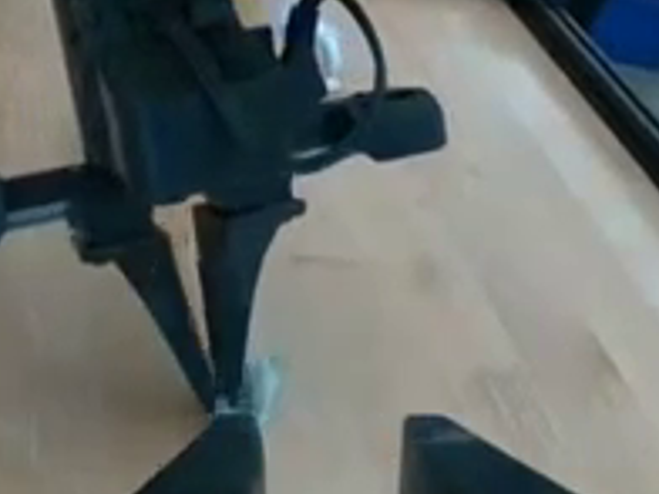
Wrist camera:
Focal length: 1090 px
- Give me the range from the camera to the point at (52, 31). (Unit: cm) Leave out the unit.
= 56.0
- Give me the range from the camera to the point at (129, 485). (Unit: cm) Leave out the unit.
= 35.3
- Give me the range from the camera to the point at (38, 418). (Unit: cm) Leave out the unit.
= 36.1
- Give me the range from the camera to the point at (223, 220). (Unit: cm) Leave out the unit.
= 35.8
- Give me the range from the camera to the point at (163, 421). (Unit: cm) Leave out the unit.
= 37.9
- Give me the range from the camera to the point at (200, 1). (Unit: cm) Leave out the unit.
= 33.3
